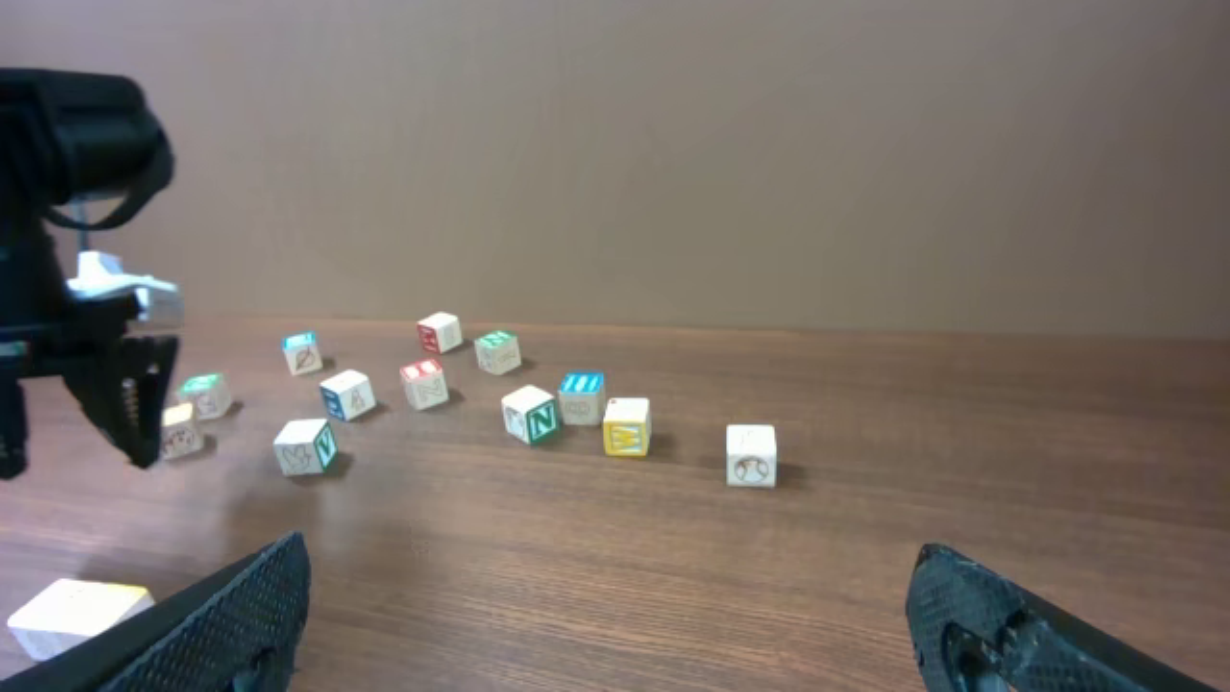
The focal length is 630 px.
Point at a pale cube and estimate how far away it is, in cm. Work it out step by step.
Position in the image: (750, 439)
Endpoints: (751, 425), (751, 485)
Apparent span = 485 − 425 = 60 px
Real span ≈ 3.8 cm
Distance = focal length × real span / apparent span = 630 × 3.8 / 60 = 39.9 cm
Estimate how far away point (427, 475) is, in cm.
44.2
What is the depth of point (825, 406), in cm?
48.1
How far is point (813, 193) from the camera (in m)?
0.563
